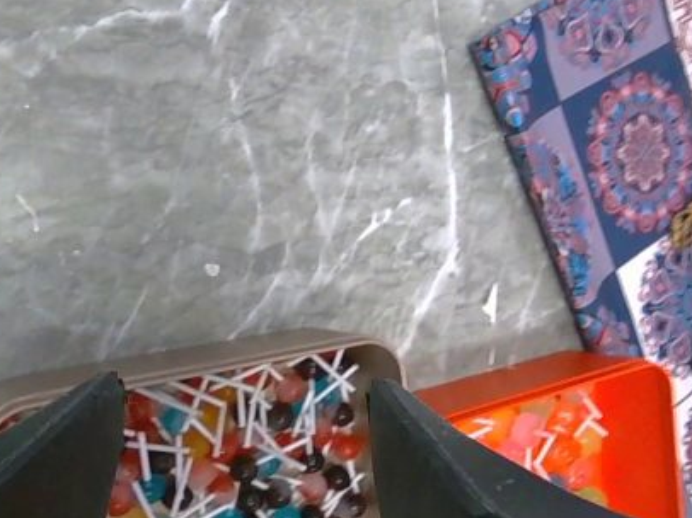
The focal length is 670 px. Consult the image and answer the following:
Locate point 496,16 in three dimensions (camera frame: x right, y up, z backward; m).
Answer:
(0.087, 0.142, -0.415)

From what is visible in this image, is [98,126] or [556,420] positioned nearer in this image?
[98,126]

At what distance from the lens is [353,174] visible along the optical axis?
36.2cm

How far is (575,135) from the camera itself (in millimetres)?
445

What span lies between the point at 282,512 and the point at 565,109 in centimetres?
29.9

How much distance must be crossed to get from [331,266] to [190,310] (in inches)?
3.17

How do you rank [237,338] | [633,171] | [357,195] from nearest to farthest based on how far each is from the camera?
[237,338] → [357,195] → [633,171]

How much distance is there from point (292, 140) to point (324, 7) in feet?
0.237

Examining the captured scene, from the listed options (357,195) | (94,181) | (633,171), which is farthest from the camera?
(633,171)

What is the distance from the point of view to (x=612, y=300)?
1.505 feet

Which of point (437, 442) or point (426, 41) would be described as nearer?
point (437, 442)

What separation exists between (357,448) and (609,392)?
0.590 ft

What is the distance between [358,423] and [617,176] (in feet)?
0.820

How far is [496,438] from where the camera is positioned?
39.8 centimetres

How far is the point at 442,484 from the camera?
0.088 m

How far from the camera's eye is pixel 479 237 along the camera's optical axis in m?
0.406

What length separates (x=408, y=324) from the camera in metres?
0.378

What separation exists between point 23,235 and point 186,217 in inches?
2.93

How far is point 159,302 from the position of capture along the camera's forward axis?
0.306 meters

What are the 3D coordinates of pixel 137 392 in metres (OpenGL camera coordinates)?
(-0.093, -0.059, -0.286)

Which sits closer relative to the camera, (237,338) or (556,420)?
(237,338)

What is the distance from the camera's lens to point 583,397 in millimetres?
423

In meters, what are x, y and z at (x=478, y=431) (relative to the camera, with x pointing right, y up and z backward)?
(0.075, -0.100, -0.386)
